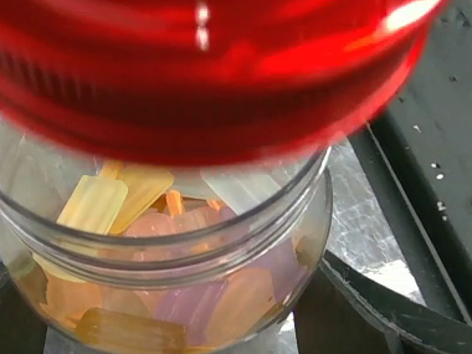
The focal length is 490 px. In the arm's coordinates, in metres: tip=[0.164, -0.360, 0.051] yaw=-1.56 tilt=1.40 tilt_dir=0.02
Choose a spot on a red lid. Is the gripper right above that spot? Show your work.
Red lid: at (149, 24)
Where the gripper would land: (185, 291)
Offset right in the picture ≈ 0.008 m, ignoring height (the point only appears left of the landing spot because of the viewpoint)
Offset up in the picture ≈ -0.027 m, ignoring height (the point only appears above the landing spot because of the viewpoint)
Picture right, in the arm's axes = (cos(yaw), sin(yaw)) = (cos(-1.56), sin(-1.56)) = (0.011, -1.000)
Picture up, in the arm's axes = (-sin(yaw), cos(yaw)) = (1.000, 0.011)
Move = offset right × picture right + offset up × picture up = 0.008 × (0.011, -1.000) + (-0.027) × (1.000, 0.011) = (-0.027, -0.008) m
Target = tip + move = (0.164, -0.360) + (-0.027, -0.008) = (0.137, -0.368) m
Distance to move = √((-0.027)² + (-0.008)²) = 0.028 m
Lined up (within 0.02 m)? 0.028 ≥ 0.02, so no
